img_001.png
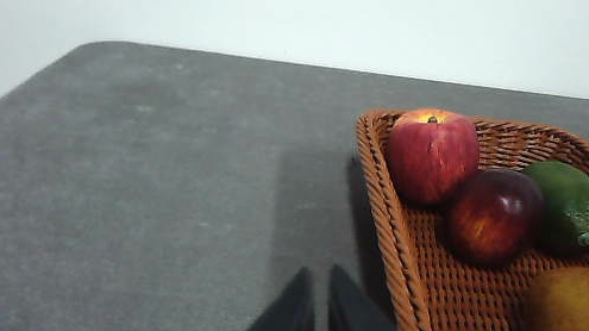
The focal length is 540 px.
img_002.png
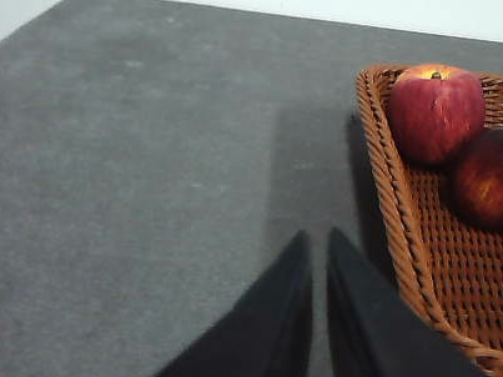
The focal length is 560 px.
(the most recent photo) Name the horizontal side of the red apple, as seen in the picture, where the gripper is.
left
